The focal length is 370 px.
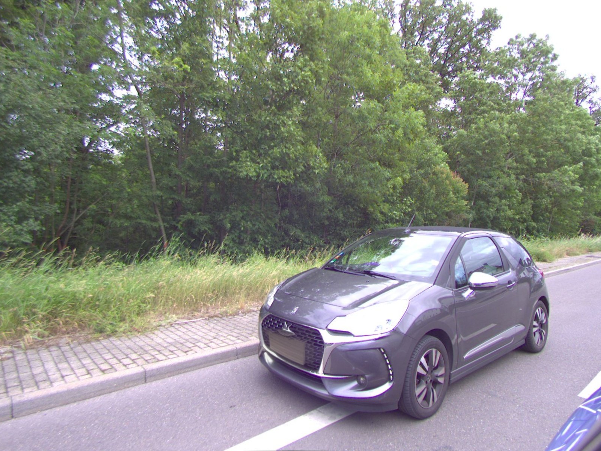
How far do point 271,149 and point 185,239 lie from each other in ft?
14.8

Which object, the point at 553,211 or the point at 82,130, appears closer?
the point at 82,130

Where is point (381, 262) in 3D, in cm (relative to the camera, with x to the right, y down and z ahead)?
(95, 42, 440)

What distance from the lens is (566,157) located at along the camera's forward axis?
2556 centimetres

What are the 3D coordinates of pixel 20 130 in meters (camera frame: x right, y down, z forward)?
(-5.97, -1.93, 7.79)

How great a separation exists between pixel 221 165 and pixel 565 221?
98.1 ft

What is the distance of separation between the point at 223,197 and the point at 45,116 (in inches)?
253

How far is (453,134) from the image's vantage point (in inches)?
1009

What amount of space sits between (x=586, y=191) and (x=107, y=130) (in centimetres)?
3131

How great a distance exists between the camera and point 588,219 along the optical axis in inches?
1583

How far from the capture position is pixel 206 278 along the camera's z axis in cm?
600

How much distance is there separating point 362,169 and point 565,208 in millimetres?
24102

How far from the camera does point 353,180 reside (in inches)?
642

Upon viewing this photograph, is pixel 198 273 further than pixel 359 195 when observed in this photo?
No

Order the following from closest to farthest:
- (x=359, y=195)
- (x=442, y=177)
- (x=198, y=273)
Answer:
(x=198, y=273), (x=359, y=195), (x=442, y=177)

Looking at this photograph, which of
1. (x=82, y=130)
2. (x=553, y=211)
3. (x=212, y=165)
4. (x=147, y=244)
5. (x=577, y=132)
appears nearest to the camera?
(x=82, y=130)

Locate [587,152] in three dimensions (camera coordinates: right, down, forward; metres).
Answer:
(20.94, -5.16, 27.67)

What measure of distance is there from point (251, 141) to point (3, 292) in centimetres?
1059

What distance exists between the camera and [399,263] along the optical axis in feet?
15.3

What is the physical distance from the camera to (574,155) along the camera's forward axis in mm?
27443

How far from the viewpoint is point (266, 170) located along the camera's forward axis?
11.8 metres

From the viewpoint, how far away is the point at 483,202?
23.4 metres

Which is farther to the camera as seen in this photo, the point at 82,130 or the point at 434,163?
the point at 434,163
